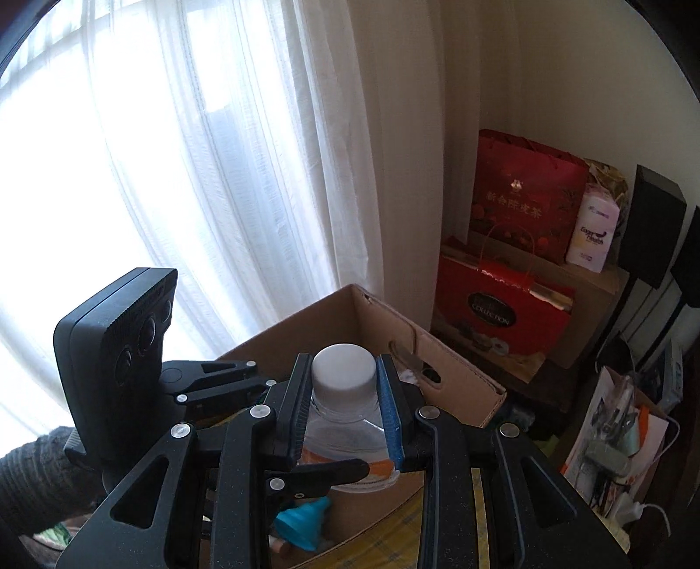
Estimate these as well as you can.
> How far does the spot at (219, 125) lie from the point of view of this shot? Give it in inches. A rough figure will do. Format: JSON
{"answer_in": 10}
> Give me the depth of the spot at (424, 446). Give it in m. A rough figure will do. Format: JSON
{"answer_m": 0.07}
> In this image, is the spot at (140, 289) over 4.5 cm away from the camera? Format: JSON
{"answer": true}
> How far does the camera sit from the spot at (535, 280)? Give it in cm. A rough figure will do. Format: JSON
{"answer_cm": 43}
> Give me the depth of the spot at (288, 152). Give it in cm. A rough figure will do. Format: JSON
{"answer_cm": 31}
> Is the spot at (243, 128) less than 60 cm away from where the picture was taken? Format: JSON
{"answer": true}
